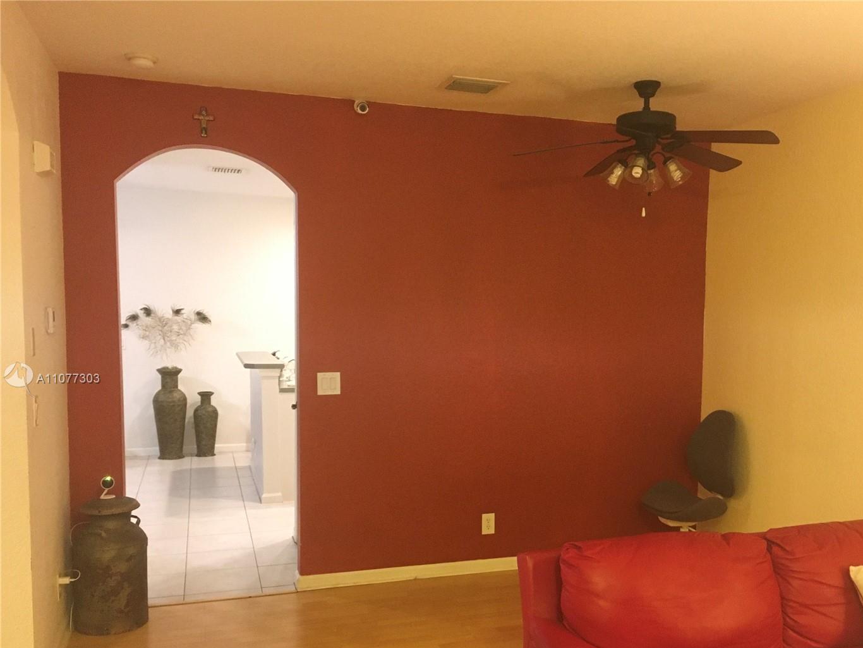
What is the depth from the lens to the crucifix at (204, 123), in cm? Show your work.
Edges: (203, 106), (203, 138)
True span across the view ≈ 16.6 cm
Span in pixels = 138 − 106 = 32 px
Focal length ≈ 850 px
Distance = focal length × true span ÷ span in pixels = 850 × 16.6 ÷ 32 = 440.9 cm
